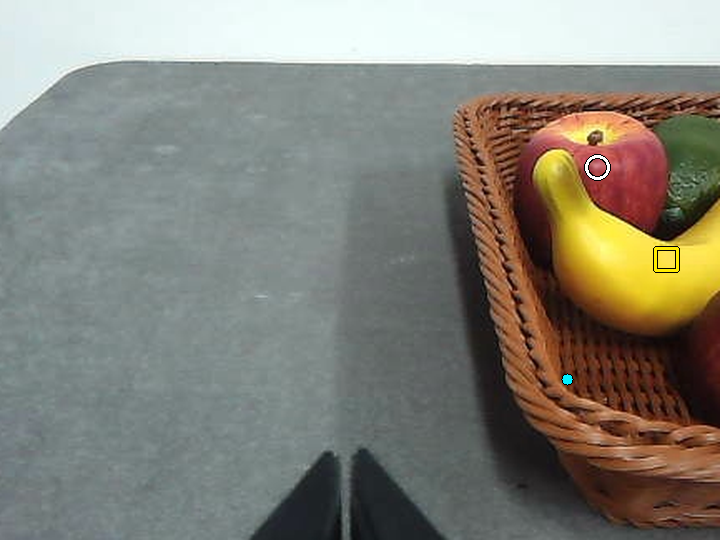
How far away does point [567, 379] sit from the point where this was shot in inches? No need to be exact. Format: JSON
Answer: {"value_in": 12}
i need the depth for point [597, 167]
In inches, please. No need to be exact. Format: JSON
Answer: {"value_in": 13}
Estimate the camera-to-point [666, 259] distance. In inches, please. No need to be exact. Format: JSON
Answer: {"value_in": 12}
